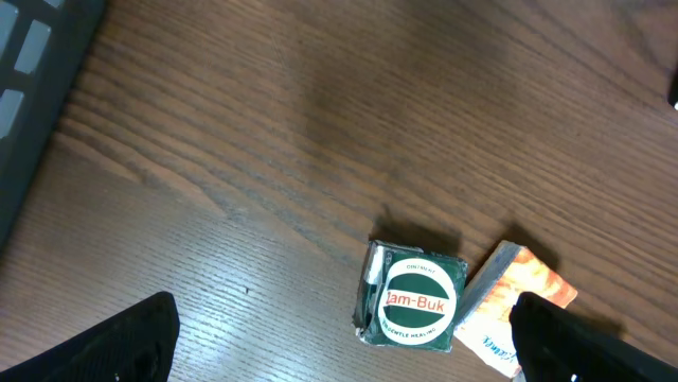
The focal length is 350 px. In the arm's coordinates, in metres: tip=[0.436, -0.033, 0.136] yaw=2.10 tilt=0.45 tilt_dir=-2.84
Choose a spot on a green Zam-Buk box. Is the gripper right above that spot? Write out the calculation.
Green Zam-Buk box: at (413, 280)
Going straight down, the gripper lands at: (317, 236)
Gap right in the image ≈ 0.059 m
Gap up in the image ≈ -0.023 m
Image right, in the arm's axes = (cos(yaw), sin(yaw)) = (cos(2.10), sin(2.10)) = (-0.505, 0.863)
Image up, in the arm's axes = (-sin(yaw), cos(yaw)) = (-0.863, -0.505)
Move = gap right * image right + gap up * image up = 0.059 * (-0.505, 0.863) + (-0.023) * (-0.863, -0.505) = (-0.010, 0.063) m
Goal = tip + move = (0.436, -0.033) + (-0.010, 0.063) = (0.426, 0.030) m
Distance to move = sqrt((-0.010)^2 + 0.063^2) = 0.064 m
Lined up (within 0.02 m)? 0.064 >= 0.02, so no
